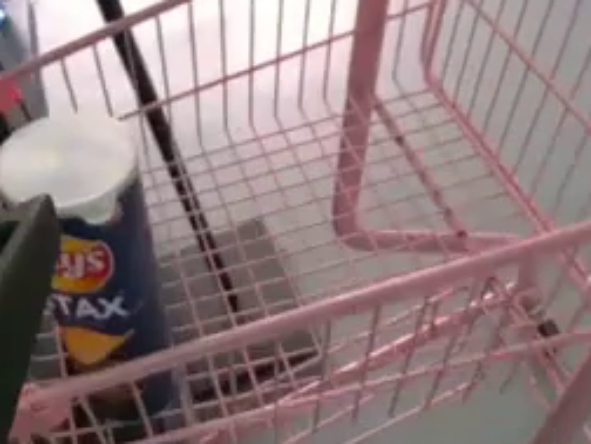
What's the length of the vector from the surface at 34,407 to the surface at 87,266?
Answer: Roughly 0.078 m
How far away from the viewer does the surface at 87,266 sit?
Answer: Roughly 0.388 m
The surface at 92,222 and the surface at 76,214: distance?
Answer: Roughly 0.009 m
